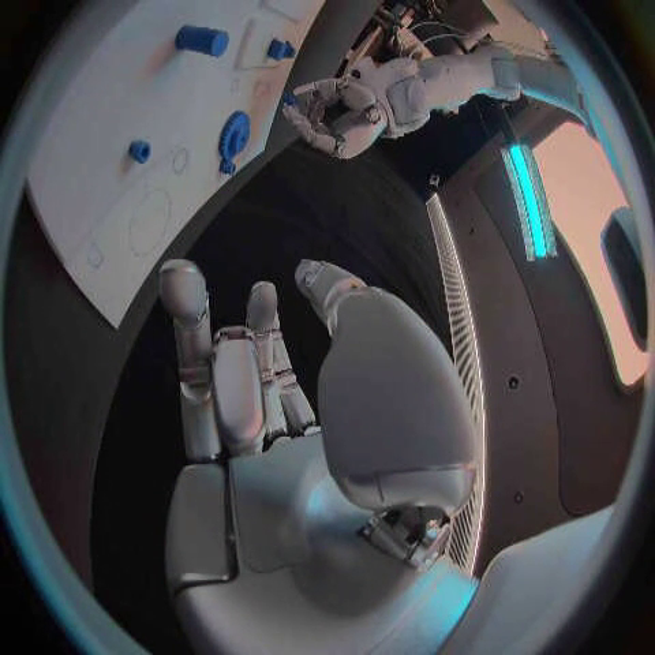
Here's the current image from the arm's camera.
Work out how far pixel (463, 303) is from the camera's viewpoint. Roughly is fine.
1.9 metres
Pixel (199, 167) and pixel (483, 378): how much farther off is the second one? Roughly is fine.
1.2 metres
Pixel (198, 150) nearer to the lens than pixel (455, 262)?
Yes
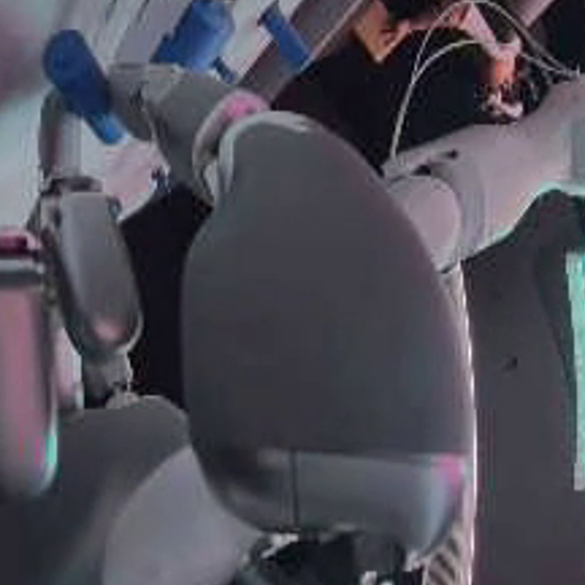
Work out how far pixel (456, 163) is from the camera's viewpoint. Roughly is fine.
0.4 metres
Pixel (39, 85) nearer to the lens than pixel (131, 188)?
Yes
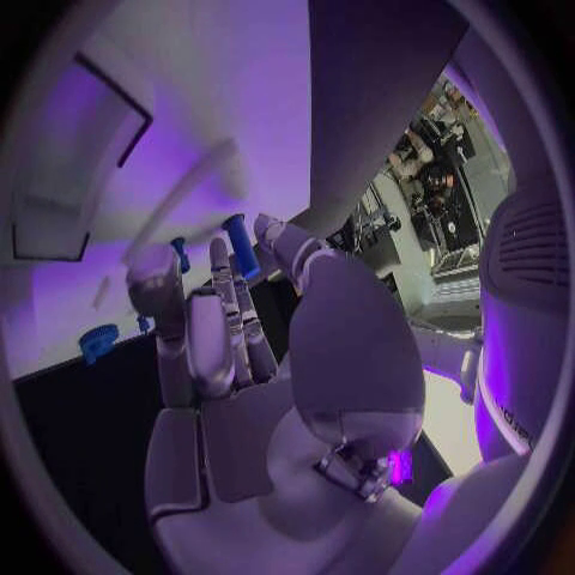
Work out how far pixel (303, 157) is from the camera's viewpoint. Roughly is fine.
0.1 metres
Pixel (242, 249) nearer to the lens than pixel (361, 177)?
Yes
